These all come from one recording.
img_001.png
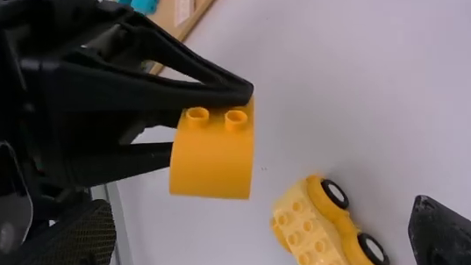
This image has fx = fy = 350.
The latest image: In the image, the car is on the right.
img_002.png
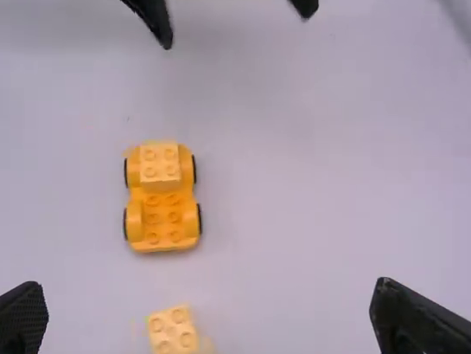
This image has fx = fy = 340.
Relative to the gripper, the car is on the left.
